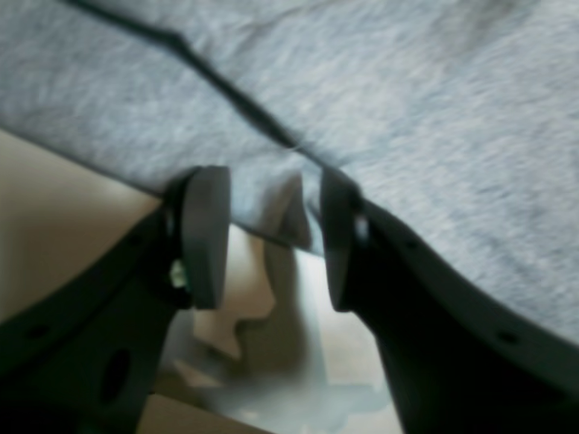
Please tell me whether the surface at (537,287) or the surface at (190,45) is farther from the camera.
surface at (537,287)

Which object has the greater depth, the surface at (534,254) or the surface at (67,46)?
surface at (534,254)

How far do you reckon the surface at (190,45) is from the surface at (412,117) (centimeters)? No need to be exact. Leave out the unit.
9

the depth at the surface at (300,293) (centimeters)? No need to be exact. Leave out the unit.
14

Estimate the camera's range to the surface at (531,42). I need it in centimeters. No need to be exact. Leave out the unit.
16

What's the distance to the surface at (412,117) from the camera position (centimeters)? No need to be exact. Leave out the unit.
14

